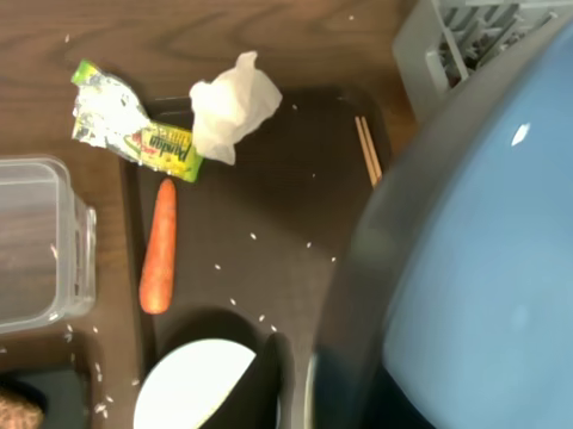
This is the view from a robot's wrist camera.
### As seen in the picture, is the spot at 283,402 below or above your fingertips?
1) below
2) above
1

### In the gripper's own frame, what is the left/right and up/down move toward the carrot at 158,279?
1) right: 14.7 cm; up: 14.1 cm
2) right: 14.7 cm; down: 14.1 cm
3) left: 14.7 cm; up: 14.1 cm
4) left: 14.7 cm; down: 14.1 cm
4

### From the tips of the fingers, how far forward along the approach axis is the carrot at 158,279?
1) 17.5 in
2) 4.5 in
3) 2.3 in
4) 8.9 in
4

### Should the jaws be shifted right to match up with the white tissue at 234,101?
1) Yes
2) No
2

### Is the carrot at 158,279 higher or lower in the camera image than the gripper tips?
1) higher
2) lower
1

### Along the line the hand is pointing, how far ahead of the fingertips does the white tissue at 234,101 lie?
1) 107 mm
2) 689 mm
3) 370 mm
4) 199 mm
3

